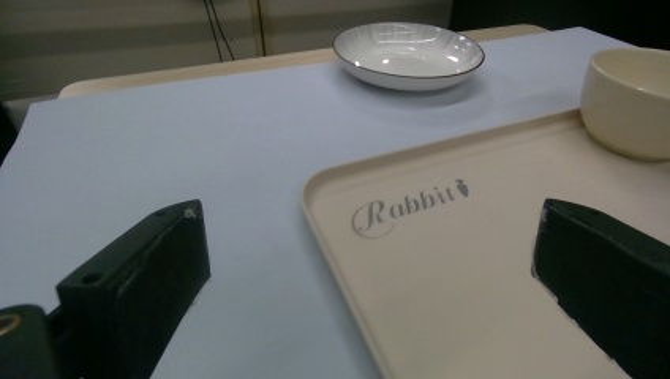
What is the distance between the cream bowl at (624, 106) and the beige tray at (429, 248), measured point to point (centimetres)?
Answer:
Straight line: 20.3 centimeters.
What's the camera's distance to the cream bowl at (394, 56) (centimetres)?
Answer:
Depth: 44.9 centimeters.
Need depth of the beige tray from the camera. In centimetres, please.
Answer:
Close to 21.9 centimeters.
